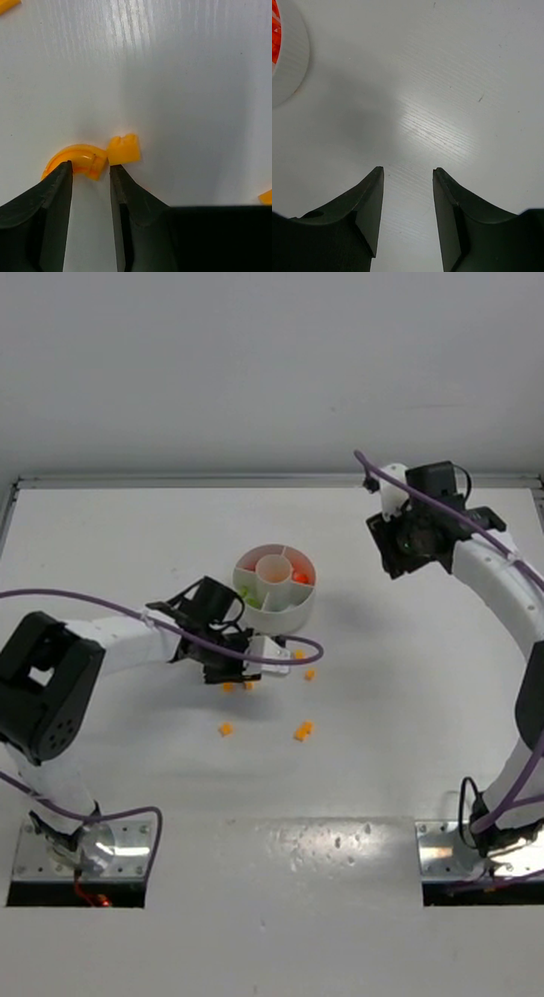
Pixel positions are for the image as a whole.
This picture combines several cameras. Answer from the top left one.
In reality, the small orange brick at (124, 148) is 0.7 in wide.
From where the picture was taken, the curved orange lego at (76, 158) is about 5.8 in away.
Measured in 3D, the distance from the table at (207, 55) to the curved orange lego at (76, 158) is 3.4 in.
